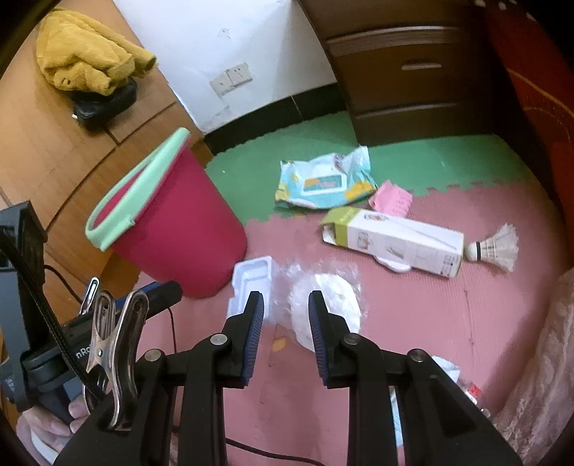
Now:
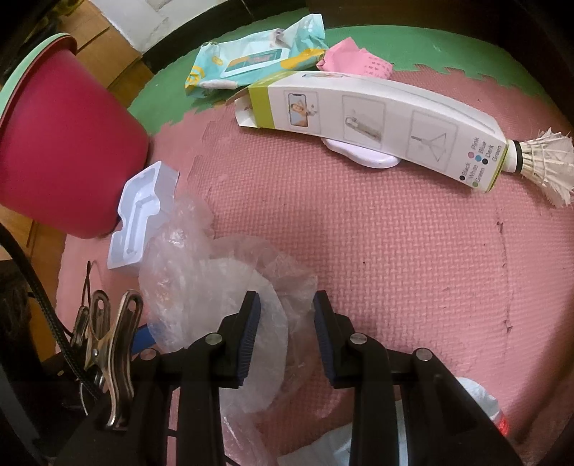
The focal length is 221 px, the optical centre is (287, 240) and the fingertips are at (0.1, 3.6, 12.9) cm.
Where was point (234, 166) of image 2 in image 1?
[320, 267]
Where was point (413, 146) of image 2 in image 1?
[417, 260]
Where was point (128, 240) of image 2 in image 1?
[240, 304]
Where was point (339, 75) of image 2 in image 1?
[383, 217]
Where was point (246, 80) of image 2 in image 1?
[322, 203]
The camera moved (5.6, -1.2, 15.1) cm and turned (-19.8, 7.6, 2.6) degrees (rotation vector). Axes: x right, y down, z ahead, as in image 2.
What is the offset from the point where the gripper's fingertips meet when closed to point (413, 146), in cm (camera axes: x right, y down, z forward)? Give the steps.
Match in image 1: (417, 260)
Lens distortion: too large to triangulate
Depth by eye ≈ 11.1 cm
Right of the camera ≈ 7.7 cm
Down from the camera ≈ -5.8 cm
Offset = (right, down, depth) - fingertips = (7.7, -5.8, 11.1) - (0.1, 3.6, 12.9) = (7.6, -9.4, -1.8) cm
Would the fingertips close on that exact spot? no
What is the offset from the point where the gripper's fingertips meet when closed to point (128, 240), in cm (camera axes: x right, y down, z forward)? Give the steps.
Match in image 1: (240, 304)
Lens distortion: too large to triangulate
Depth by eye ≈ 20.4 cm
Right of the camera ≈ -18.1 cm
Down from the camera ≈ 0.0 cm
Offset = (right, down, depth) - fingertips = (-18.1, 0.0, 20.4) - (0.1, 3.6, 12.9) = (-18.2, -3.6, 7.5) cm
Would the fingertips close on that exact spot? no
